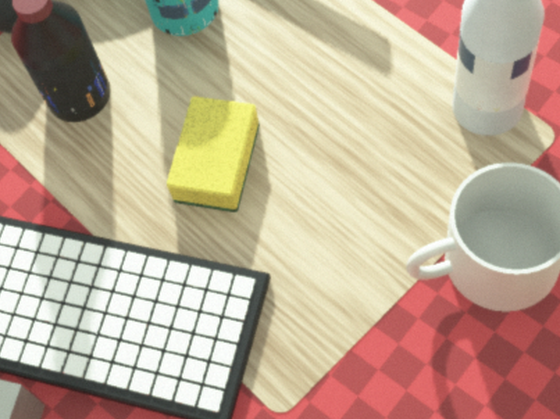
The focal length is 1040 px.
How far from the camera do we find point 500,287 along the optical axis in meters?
0.787

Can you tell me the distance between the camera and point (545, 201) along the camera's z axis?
0.819 meters

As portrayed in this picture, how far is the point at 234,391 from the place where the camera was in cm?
81.0

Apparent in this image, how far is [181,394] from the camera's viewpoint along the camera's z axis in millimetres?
809

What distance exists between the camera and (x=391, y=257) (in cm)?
86.0

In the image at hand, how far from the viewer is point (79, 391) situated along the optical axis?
0.829 meters

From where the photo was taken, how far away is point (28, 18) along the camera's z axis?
32.32 inches

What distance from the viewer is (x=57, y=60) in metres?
0.852
